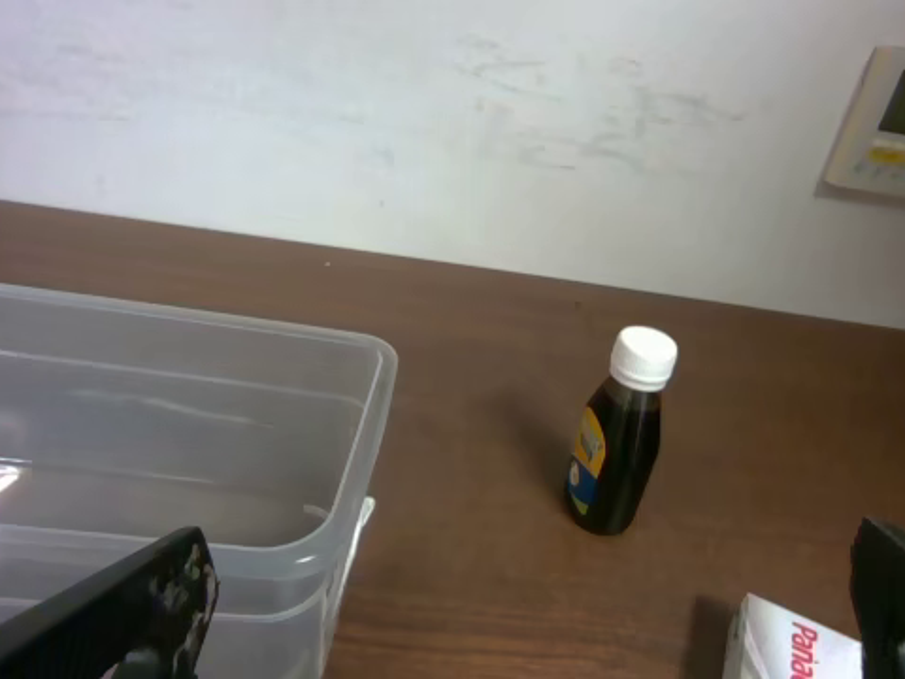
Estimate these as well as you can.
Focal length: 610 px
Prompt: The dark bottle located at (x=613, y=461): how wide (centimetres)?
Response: About 3.9 centimetres.

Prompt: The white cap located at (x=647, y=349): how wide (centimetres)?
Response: About 2.9 centimetres.

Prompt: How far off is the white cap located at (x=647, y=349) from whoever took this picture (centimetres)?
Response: About 29.4 centimetres.

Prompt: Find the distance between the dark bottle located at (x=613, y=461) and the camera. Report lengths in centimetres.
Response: About 31.3 centimetres.

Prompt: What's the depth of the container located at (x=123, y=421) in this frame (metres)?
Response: About 0.296 metres.

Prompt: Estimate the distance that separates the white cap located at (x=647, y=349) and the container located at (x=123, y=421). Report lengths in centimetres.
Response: About 25.7 centimetres.

